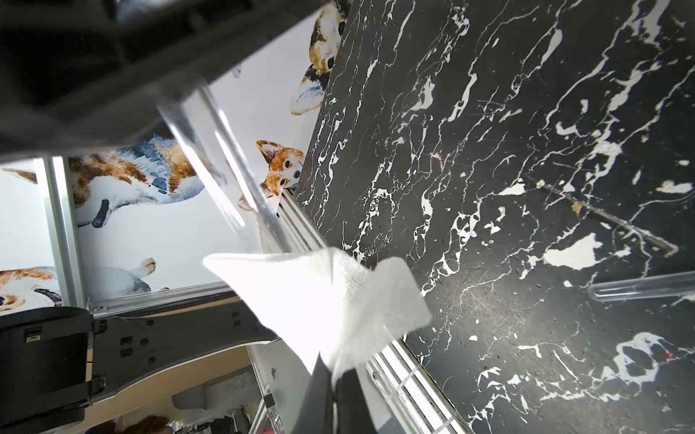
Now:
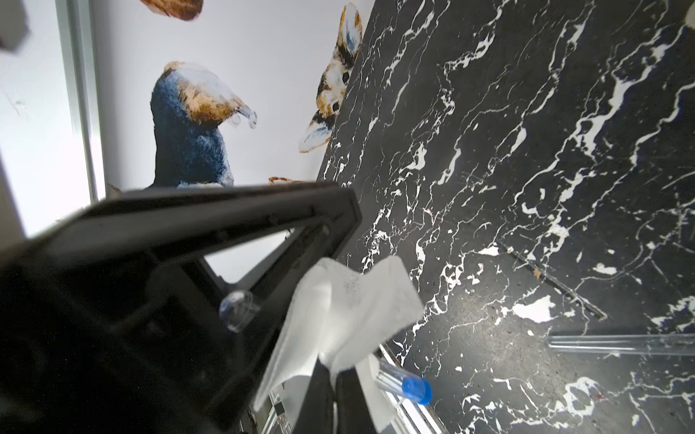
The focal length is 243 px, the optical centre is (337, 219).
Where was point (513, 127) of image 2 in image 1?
[545, 31]
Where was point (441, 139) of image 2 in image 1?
[452, 67]
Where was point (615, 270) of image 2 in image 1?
[690, 187]
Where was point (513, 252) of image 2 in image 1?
[544, 186]
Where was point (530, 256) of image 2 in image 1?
[567, 187]
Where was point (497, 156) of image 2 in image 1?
[523, 72]
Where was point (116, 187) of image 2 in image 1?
hidden
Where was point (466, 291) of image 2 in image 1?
[482, 243]
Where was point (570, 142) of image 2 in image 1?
[623, 32]
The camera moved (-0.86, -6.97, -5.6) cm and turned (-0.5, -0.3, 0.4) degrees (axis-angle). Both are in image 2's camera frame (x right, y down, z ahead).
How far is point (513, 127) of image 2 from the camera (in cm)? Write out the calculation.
In image 1: (545, 31)
Lens distortion: small, but non-square pixels can throw off triangulation
Depth ≈ 28.6 cm
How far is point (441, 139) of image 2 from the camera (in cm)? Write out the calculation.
In image 1: (452, 67)
Lens distortion: small, but non-square pixels can throw off triangulation
Depth ≈ 35.4 cm
